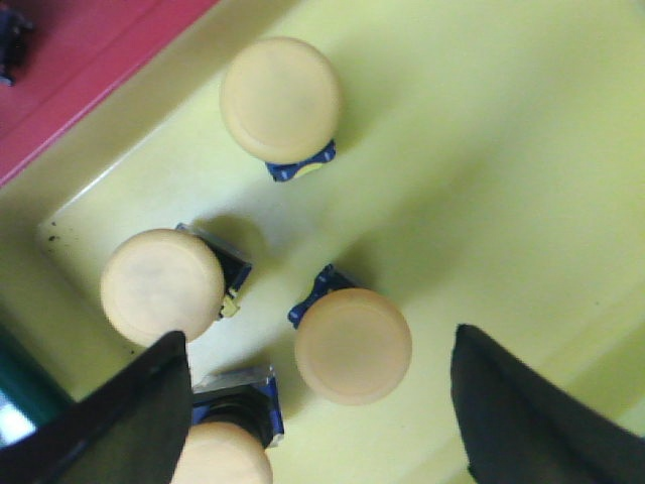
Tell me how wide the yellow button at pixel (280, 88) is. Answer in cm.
Maybe 3.7 centimeters.
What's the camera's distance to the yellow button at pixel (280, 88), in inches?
I'd estimate 6.1 inches.
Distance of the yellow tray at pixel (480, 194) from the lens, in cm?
I'd say 23.2 centimeters.
